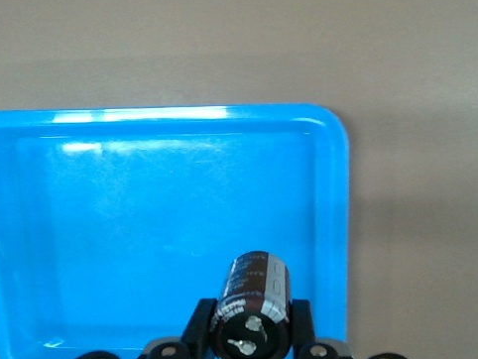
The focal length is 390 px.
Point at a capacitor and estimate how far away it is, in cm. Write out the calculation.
Location: (250, 331)
Opposite edges: (215, 311), (289, 311)
Apparent span = 289 - 215 = 74 px
Physical span: about 2.5 cm
Distance from the camera = focal length * physical span / apparent span = 390 * 2.5 / 74 = 13.2 cm
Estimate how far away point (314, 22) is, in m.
0.33
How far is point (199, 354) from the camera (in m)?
0.13
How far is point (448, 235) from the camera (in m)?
0.36
